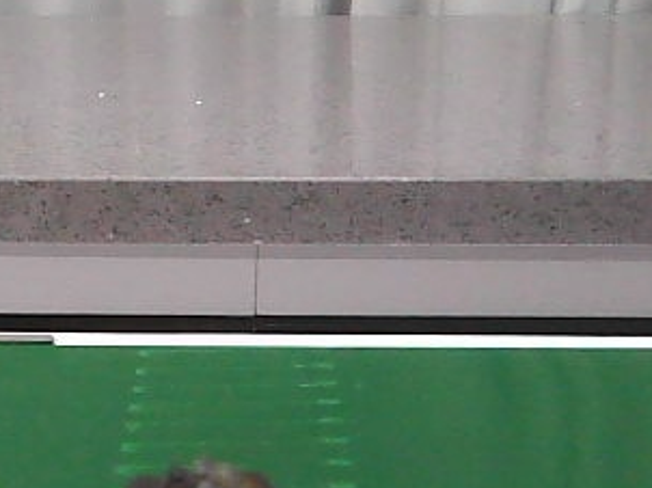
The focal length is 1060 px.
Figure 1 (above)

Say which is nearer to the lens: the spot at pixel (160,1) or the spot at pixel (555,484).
The spot at pixel (555,484)
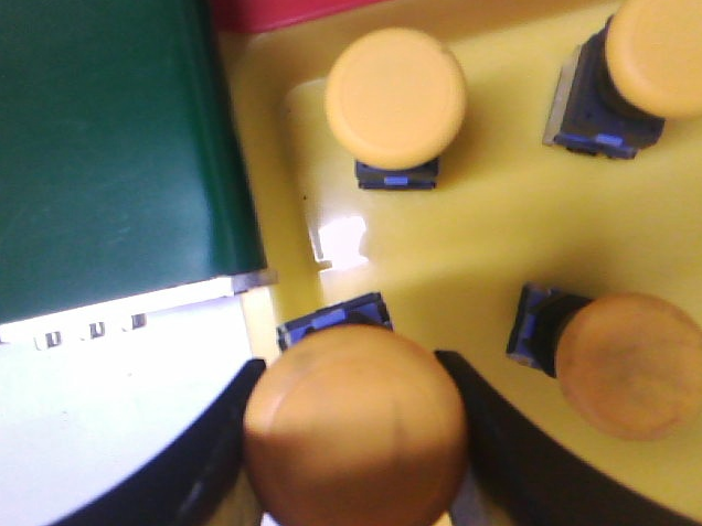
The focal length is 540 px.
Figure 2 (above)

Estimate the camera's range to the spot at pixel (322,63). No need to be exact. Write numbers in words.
Eight inches
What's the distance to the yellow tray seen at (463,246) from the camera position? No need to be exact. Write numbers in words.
Nine inches
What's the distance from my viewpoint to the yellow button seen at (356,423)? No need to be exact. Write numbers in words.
Three inches
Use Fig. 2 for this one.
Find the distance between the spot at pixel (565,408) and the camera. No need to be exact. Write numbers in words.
Eight inches
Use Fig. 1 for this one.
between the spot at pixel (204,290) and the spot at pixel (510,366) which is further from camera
The spot at pixel (204,290)
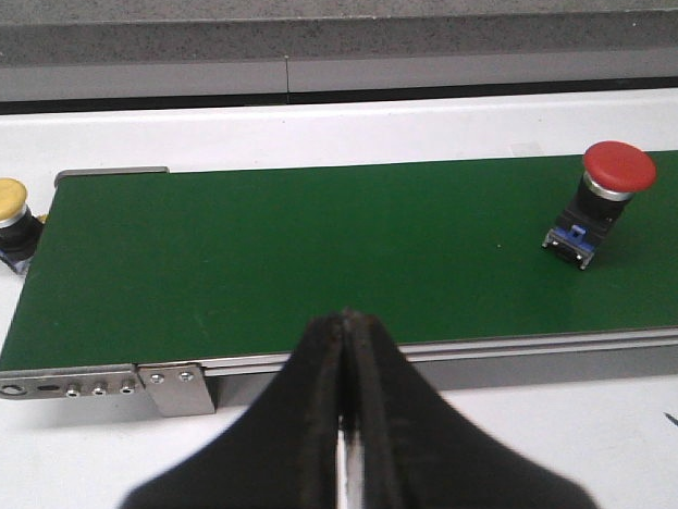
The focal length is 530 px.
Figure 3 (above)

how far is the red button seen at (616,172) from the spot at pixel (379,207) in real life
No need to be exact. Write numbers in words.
Six inches
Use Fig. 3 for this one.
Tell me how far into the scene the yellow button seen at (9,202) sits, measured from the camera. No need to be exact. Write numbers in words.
Fourteen inches
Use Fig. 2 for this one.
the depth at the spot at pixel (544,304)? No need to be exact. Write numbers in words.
Seven inches
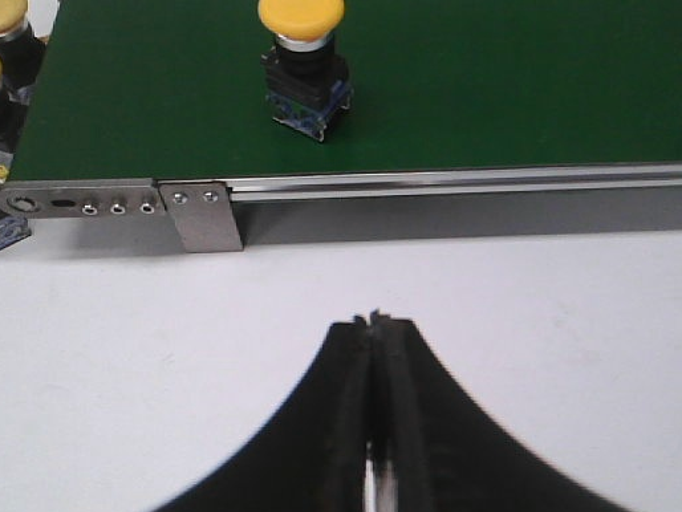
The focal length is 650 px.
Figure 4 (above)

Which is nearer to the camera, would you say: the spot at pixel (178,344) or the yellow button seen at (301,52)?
The yellow button seen at (301,52)
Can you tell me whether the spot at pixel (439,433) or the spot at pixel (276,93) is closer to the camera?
The spot at pixel (439,433)
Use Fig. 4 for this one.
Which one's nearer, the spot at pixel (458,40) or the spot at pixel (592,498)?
The spot at pixel (592,498)
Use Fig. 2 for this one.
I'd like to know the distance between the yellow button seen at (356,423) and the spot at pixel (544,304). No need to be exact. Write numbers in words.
Five inches
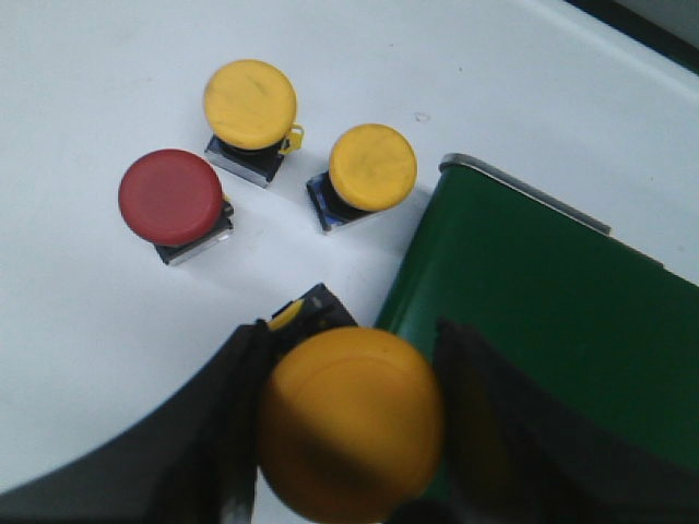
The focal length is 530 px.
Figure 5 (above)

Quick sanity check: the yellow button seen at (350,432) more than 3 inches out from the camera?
Yes
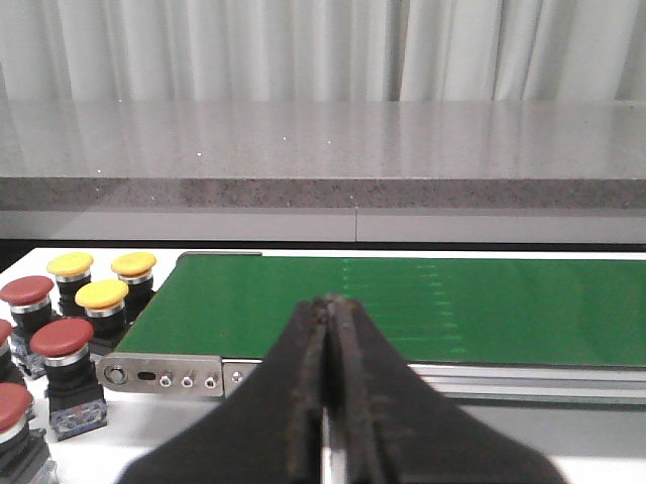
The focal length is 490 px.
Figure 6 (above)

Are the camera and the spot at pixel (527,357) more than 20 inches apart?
No
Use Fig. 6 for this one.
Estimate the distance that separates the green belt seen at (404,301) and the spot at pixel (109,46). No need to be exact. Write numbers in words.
Thirty-six inches
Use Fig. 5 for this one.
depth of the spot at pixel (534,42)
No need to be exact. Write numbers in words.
Thirteen inches
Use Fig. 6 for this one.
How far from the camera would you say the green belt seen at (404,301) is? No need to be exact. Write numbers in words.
Fifteen inches
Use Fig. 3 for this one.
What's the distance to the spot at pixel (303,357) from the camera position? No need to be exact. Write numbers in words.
Four inches
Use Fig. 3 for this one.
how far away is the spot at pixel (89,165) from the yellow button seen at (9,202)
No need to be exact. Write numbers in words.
Five inches
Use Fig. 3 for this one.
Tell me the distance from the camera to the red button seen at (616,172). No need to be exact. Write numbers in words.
Eleven inches
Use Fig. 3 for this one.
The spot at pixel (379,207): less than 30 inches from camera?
Yes
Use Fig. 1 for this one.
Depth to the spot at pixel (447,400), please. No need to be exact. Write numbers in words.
Sixteen inches
